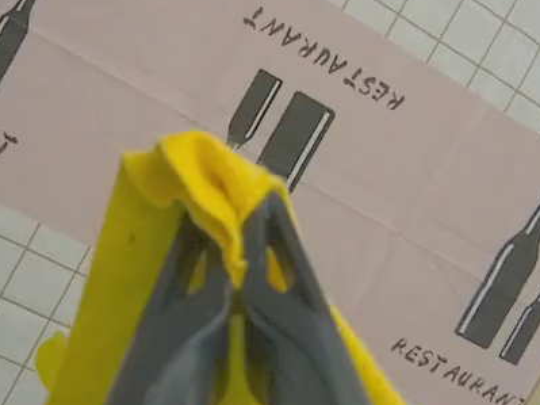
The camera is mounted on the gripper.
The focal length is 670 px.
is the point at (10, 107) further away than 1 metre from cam no
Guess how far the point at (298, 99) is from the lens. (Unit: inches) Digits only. 25
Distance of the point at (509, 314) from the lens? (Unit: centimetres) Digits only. 73
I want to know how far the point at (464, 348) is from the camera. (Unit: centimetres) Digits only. 73
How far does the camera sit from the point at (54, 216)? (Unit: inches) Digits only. 24
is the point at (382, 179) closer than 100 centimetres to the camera yes
